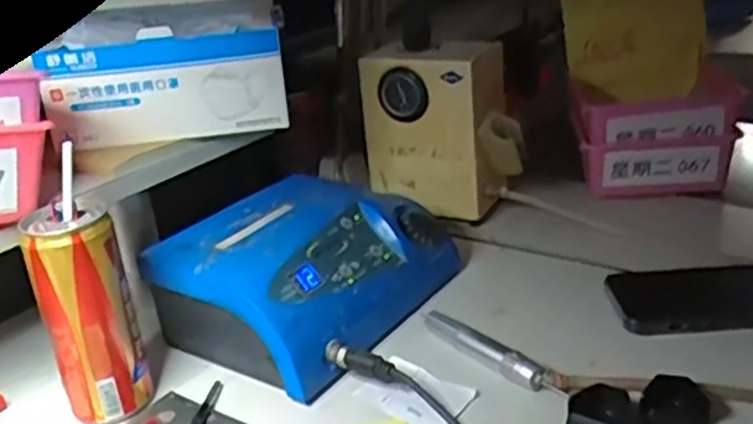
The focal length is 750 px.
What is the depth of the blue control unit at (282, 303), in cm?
60.2
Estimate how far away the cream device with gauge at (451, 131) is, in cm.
74.3
